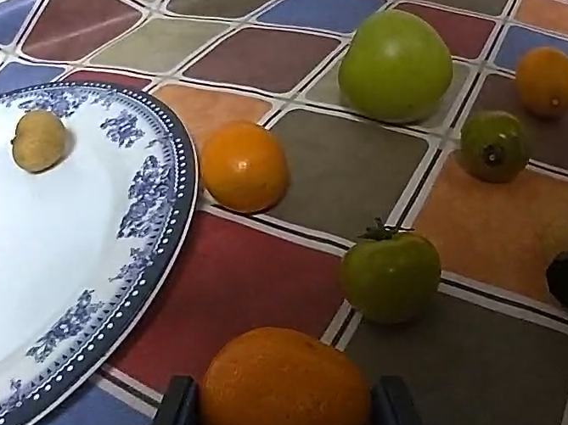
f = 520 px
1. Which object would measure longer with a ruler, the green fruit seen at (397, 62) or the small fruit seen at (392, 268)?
green fruit
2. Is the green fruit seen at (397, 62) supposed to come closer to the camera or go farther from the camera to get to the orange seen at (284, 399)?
closer
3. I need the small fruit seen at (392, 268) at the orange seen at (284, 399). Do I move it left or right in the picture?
left
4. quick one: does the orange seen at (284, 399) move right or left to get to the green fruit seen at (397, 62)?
right
